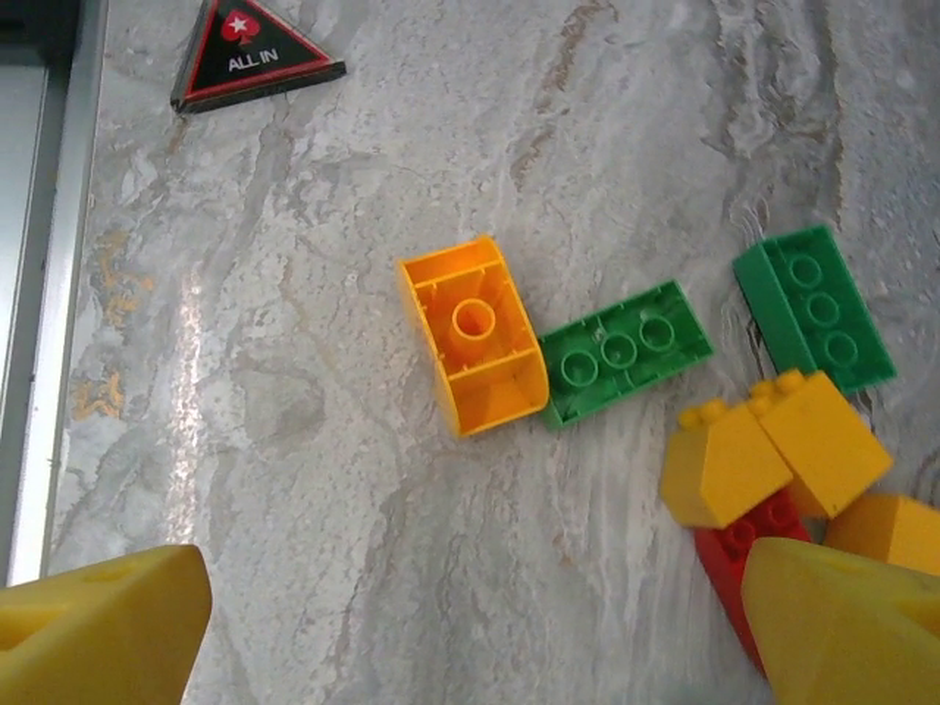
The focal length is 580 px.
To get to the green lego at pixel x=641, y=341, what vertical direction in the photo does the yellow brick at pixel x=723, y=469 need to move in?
up

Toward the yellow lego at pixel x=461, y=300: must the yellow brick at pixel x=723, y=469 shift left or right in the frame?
left

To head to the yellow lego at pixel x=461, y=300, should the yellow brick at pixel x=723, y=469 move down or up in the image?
up

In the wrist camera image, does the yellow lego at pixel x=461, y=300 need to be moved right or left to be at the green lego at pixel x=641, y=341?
right

